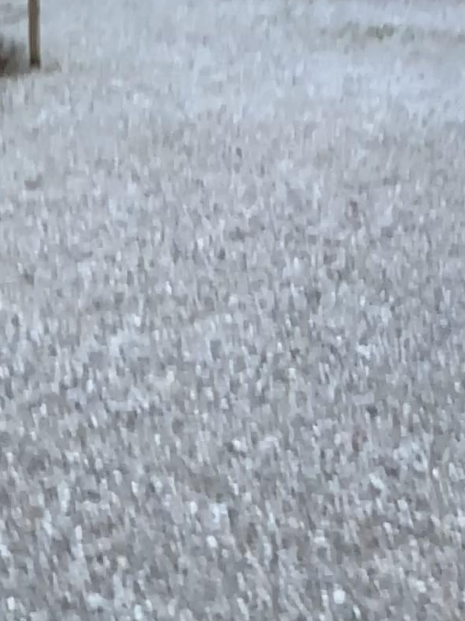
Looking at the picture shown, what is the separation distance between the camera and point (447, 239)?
4734 millimetres

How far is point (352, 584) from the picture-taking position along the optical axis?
8.78ft

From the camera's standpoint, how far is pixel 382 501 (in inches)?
117

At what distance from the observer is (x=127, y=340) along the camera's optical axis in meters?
3.83

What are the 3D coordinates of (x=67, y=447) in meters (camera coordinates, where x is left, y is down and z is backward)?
(0.40, 0.33, -3.20)

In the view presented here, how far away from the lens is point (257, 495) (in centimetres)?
300

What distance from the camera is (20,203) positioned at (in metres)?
5.07

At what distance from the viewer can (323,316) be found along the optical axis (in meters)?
4.02

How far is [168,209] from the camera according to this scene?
5.01 metres

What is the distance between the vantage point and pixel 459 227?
4.86 metres
